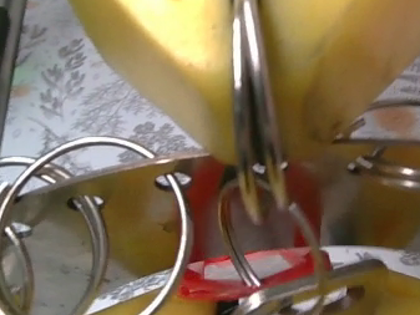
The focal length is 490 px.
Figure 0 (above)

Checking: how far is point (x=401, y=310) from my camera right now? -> ~70 millimeters.
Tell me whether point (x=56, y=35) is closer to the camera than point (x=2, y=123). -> No.
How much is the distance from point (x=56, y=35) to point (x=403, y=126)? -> ~344 millimeters.
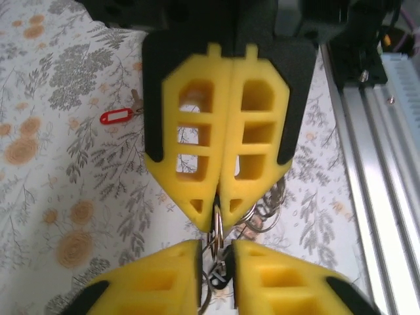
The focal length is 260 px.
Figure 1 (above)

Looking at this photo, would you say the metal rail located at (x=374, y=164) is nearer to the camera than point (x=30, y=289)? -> No.
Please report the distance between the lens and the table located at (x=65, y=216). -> ~302 millimeters.
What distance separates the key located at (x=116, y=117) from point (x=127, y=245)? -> ~183 millimeters.
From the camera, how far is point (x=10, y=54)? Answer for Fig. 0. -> ~475 millimeters.
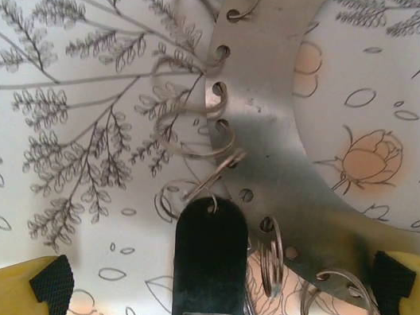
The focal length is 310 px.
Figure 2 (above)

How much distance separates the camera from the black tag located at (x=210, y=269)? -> ~95 millimeters.
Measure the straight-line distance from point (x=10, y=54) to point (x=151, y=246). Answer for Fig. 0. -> ~435 millimeters.
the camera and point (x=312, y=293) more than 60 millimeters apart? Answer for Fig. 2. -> Yes.
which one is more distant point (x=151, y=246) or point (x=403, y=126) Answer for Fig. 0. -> Point (x=403, y=126).
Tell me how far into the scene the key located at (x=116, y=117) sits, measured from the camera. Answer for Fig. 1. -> ~369 millimeters.
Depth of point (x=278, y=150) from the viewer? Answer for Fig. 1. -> ~87 millimeters.
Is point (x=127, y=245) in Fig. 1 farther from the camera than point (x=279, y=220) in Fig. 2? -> Yes.
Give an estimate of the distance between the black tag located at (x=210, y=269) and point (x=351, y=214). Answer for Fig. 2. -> ~47 millimeters.
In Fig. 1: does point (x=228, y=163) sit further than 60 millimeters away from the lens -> Yes.
